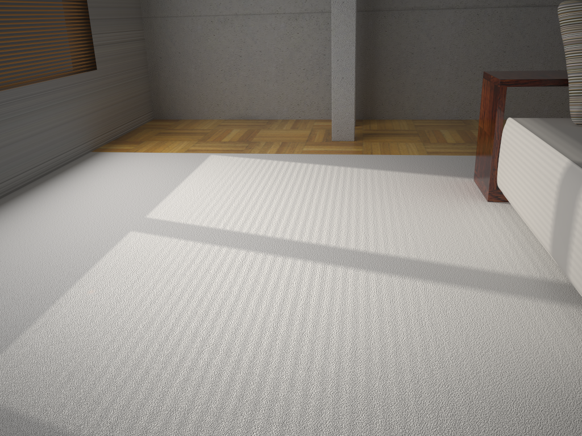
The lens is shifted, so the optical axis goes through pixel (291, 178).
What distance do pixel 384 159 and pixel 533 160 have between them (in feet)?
5.37

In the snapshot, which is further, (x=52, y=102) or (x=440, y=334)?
(x=52, y=102)

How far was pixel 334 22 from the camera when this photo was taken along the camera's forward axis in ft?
13.6

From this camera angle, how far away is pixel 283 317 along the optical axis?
6.24 ft

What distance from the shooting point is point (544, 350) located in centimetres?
167

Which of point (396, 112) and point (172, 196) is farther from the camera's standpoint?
point (396, 112)

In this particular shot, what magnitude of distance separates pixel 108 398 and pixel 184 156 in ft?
8.96

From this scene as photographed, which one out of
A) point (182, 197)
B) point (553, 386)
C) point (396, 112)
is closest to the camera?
point (553, 386)

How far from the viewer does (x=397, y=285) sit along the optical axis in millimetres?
2098

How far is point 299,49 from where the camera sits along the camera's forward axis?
518cm

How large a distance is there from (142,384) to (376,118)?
4167 millimetres

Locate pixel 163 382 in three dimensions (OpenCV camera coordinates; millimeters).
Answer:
(-401, 644, 1579)

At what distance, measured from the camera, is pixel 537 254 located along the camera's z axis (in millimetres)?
2321

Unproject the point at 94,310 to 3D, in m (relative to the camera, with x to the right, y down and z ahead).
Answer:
(-0.78, 0.52, 1.98)

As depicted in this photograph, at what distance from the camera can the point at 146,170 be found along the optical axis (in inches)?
149

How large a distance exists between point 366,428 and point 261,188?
6.78 ft

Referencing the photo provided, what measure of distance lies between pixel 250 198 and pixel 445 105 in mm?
2878

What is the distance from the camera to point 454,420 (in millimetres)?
1402

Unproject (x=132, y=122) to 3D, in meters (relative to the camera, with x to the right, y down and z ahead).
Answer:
(-1.61, -0.57, 5.12)

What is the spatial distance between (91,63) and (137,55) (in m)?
0.58

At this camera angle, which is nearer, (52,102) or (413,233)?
(413,233)

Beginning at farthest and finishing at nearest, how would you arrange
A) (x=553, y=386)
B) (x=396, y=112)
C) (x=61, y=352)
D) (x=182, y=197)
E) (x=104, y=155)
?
1. (x=396, y=112)
2. (x=104, y=155)
3. (x=182, y=197)
4. (x=61, y=352)
5. (x=553, y=386)

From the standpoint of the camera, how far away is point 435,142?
4.31 m
